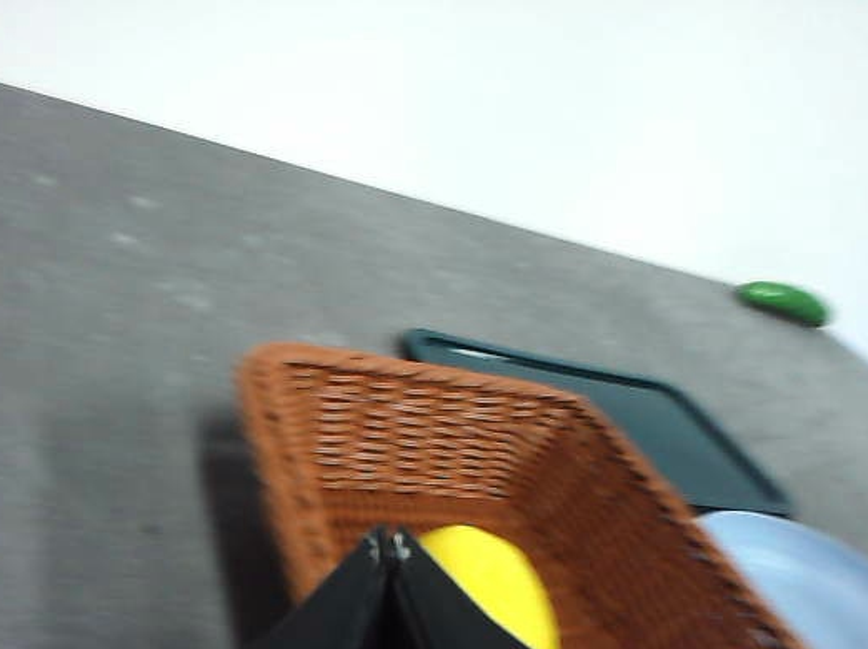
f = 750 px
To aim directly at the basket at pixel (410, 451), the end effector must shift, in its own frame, down.
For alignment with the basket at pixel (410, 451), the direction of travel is right.
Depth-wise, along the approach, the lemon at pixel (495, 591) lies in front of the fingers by 8 centimetres.
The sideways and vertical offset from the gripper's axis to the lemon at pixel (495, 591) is 3 centimetres to the right and 7 centimetres down.
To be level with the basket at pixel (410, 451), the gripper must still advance 21 centimetres.
